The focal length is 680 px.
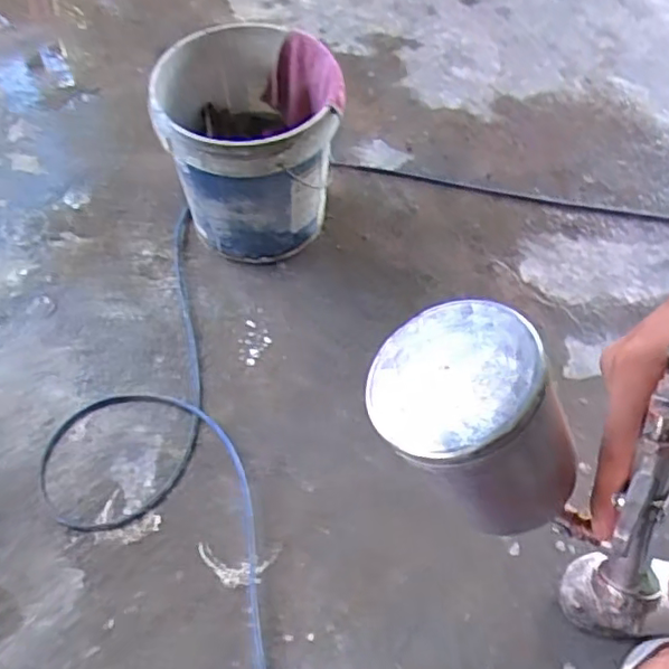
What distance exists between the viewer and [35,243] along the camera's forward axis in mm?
1476

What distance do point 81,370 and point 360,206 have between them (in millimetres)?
678

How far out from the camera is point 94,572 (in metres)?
1.050

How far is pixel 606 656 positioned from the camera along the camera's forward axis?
0.971 meters

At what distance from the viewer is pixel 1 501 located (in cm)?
111.5

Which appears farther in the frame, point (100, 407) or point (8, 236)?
point (8, 236)

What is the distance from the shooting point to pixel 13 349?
1298mm

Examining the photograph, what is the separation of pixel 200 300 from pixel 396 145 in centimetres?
64.0

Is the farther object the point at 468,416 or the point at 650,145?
the point at 650,145

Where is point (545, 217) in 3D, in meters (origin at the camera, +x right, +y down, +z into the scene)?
(0.455, -0.252, 1.459)

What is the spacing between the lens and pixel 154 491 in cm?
112.3

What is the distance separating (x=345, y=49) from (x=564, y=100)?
63.1 cm

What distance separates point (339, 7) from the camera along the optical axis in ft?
6.843

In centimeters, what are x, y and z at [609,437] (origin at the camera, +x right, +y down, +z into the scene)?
(13.6, 5.1, 33.6)

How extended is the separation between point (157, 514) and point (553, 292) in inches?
33.85

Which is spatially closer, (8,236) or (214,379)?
(214,379)

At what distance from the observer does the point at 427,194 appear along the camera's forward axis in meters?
1.516

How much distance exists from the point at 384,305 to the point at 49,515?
2.296ft

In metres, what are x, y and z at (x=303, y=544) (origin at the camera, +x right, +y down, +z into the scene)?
(-0.048, 0.330, 1.065)

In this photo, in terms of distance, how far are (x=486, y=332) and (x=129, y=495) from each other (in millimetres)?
959

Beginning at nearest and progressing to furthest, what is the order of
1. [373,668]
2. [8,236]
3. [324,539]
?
[373,668]
[324,539]
[8,236]

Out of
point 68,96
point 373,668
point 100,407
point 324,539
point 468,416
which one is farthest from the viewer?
point 68,96

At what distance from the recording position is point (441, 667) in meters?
0.952
